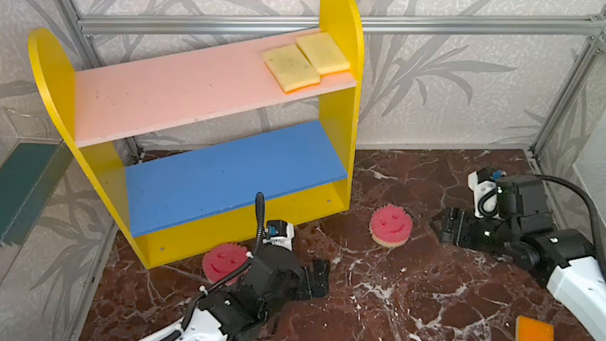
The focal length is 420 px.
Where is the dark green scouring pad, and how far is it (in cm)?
(12, 201), 64.6 cm
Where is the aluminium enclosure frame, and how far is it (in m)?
(150, 25), 0.954 m
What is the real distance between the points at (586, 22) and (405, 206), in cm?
59.3
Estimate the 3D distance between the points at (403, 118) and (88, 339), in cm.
94.6
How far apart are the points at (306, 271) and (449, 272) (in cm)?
41.8
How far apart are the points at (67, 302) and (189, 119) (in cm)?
56.4
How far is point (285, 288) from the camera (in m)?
0.649
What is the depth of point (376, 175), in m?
1.177
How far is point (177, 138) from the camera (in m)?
1.259
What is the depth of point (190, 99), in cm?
75.2
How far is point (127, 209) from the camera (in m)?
0.942
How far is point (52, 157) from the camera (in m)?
0.709
